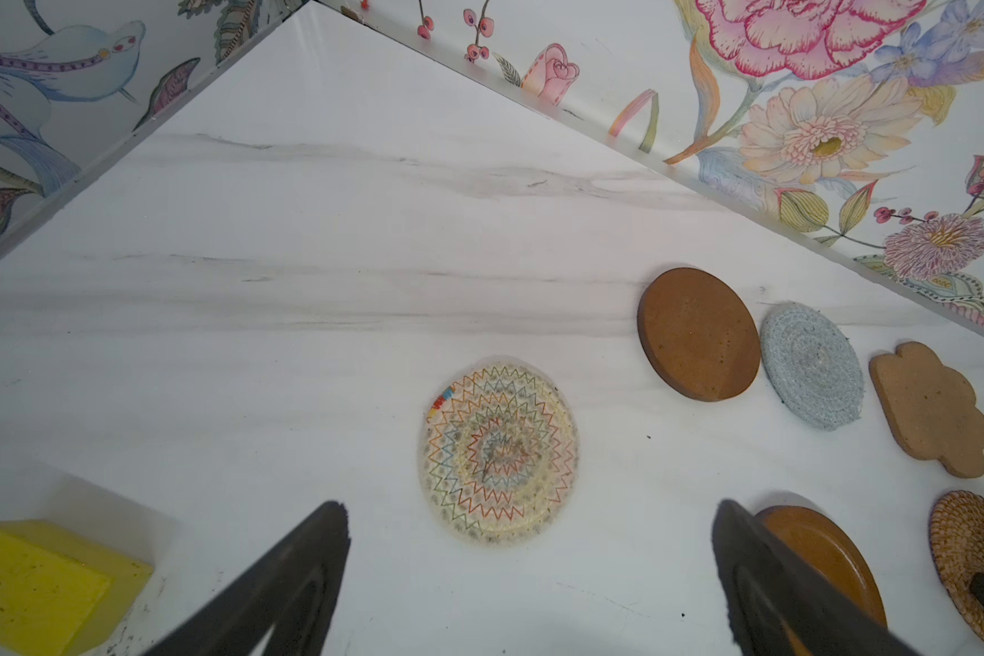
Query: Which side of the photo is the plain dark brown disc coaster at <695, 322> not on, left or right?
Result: Left
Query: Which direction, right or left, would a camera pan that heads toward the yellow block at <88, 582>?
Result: Left
